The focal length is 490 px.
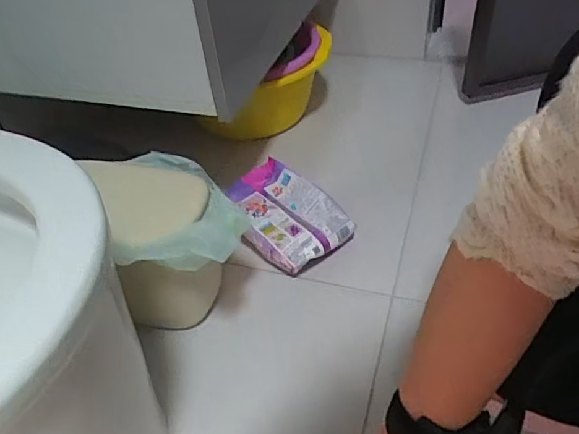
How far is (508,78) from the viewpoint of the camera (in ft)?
3.74

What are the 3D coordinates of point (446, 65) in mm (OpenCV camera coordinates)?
(442, -427, 1366)

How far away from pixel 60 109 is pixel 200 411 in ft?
2.29

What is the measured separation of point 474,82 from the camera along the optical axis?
111.2cm

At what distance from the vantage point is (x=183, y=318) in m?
0.73

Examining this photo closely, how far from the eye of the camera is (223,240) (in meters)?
0.58

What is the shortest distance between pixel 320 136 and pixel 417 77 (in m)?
0.35

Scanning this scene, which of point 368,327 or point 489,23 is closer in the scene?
point 368,327

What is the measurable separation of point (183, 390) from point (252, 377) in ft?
0.32

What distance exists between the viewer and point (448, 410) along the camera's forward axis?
357 millimetres

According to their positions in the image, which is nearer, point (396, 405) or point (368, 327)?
point (396, 405)

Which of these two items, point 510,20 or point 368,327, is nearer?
point 368,327

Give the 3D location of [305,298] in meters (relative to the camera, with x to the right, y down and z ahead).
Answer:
(0.025, 0.130, 0.772)

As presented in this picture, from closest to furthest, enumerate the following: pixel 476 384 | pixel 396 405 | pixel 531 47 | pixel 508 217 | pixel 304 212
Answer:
pixel 508 217 < pixel 476 384 < pixel 396 405 < pixel 304 212 < pixel 531 47

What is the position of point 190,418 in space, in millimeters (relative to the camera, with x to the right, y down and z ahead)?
(-135, 273, 659)

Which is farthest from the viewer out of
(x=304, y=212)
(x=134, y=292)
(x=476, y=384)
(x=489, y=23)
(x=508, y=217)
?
(x=489, y=23)

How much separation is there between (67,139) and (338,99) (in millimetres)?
632

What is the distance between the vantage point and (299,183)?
85.9cm

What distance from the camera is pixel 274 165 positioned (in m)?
0.89

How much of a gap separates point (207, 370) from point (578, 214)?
1.880ft

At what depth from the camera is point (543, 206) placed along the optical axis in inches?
11.03

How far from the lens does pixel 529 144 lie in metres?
0.29

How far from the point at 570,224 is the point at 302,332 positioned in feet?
1.73
